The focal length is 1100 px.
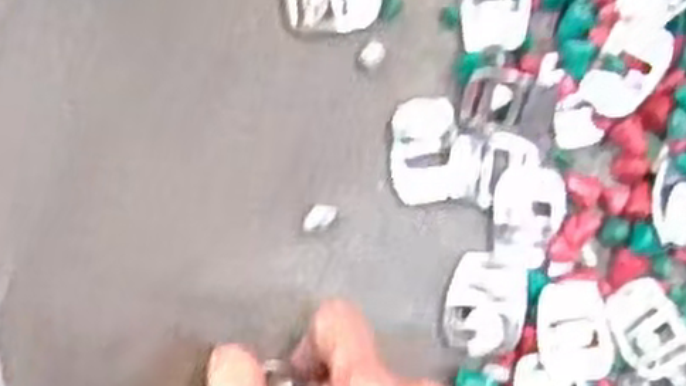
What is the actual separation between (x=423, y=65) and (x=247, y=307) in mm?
123

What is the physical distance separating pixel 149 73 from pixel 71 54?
0.032 meters

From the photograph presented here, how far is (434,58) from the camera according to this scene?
1.501 feet

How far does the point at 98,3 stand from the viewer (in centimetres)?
42.3

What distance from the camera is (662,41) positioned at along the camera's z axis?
17.71 inches

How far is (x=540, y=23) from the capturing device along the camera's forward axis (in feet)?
1.518

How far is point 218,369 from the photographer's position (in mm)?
417

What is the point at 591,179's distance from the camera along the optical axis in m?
0.460

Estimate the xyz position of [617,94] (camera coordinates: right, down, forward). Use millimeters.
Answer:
(115, -41, 457)

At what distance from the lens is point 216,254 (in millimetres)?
452

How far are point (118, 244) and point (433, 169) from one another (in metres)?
0.131

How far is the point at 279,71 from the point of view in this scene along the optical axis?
1.477 ft

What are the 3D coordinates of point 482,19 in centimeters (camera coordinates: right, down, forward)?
(5.8, -7.2, 45.4)

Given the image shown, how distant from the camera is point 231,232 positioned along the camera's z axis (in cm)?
45.3

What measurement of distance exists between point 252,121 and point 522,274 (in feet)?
0.417

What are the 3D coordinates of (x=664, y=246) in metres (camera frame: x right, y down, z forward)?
(0.136, 0.023, 0.462)

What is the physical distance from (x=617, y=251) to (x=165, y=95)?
7.80 inches

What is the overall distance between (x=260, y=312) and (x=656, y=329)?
166 mm
